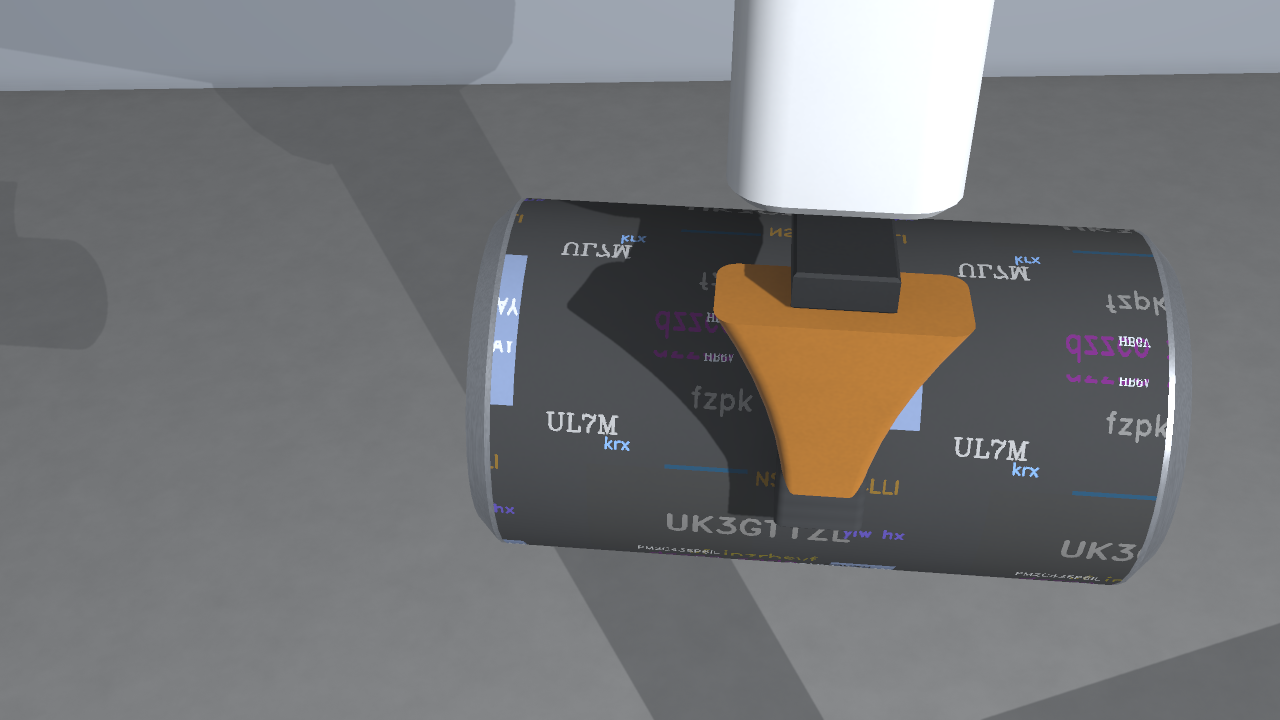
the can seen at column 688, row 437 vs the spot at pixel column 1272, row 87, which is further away The spot at pixel column 1272, row 87
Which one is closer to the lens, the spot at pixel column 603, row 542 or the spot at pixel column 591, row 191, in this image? The spot at pixel column 603, row 542
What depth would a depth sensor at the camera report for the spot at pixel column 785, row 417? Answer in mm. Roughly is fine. Approx. 214 mm
